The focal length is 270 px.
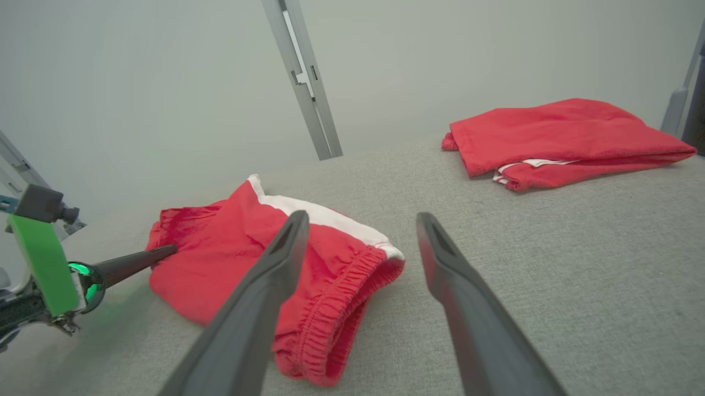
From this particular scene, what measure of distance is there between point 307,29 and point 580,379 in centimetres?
75.3

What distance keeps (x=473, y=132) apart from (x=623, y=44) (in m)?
0.637

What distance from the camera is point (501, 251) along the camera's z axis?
232 millimetres

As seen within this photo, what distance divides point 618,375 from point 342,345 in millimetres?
166

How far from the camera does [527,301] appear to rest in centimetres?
19.4

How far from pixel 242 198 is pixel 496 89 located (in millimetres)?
695

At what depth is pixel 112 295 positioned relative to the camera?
1.034 ft

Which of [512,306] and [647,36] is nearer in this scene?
[512,306]

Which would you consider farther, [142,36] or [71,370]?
[142,36]

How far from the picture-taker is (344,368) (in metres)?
0.191

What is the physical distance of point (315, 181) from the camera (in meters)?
0.419

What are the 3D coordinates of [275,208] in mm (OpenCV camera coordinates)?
(-89, 13, 320)

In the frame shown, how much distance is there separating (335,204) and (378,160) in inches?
5.22

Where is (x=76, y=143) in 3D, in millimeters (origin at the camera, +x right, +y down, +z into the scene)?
(-857, -170, 815)

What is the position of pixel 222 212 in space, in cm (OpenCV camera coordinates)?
(-16.5, 1.9, 34.9)

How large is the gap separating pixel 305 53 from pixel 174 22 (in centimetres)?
32.7

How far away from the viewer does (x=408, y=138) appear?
31.04 inches

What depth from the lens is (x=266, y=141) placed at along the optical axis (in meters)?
0.805

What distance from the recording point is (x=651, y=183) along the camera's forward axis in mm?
255

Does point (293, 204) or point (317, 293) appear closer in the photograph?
point (317, 293)

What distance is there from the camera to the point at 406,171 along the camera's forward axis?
1.239 feet

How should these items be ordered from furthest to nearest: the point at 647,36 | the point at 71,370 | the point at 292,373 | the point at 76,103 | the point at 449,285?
the point at 76,103 > the point at 647,36 > the point at 71,370 > the point at 292,373 > the point at 449,285

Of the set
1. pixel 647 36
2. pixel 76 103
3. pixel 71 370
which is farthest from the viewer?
pixel 76 103
